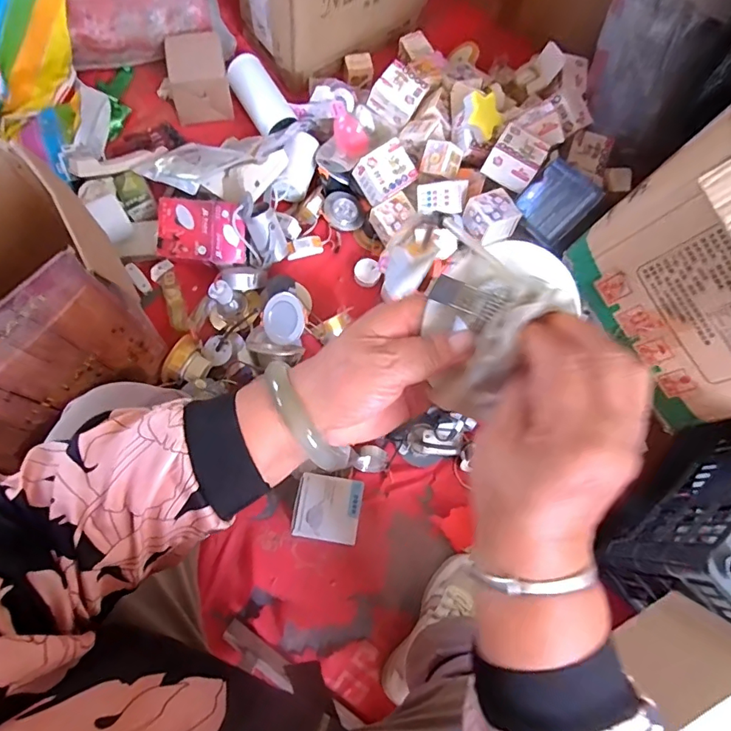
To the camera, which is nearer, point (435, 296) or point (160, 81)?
point (435, 296)

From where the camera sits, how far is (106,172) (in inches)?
35.01

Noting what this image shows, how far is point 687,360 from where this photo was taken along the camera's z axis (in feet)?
2.263

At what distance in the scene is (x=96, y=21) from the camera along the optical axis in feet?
2.964

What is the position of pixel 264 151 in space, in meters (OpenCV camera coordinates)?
(-0.188, -0.388, 0.893)

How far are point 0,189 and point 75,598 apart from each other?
58.4 centimetres

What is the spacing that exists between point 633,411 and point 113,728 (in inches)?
11.16

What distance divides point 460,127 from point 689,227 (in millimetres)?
443

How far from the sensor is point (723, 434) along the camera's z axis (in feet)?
2.632

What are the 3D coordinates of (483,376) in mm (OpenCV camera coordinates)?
(64, 7, 270)

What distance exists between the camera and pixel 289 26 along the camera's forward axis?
921 mm

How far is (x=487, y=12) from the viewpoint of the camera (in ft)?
3.710

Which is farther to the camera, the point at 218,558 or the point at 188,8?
the point at 188,8

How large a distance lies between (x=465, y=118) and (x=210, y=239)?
0.495 metres

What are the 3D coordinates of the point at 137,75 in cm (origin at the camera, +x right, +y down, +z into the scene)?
(-48.6, -61.0, 102.7)

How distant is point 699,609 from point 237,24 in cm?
140.0

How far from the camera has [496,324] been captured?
25.2 centimetres

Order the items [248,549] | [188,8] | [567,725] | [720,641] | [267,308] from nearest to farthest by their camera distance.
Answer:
[567,725], [720,641], [248,549], [267,308], [188,8]

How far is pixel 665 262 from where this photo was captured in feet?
2.172

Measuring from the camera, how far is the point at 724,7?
781 mm

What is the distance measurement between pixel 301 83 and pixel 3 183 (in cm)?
65.1

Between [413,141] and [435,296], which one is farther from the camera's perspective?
[413,141]

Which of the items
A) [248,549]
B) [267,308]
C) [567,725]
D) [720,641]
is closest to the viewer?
[567,725]
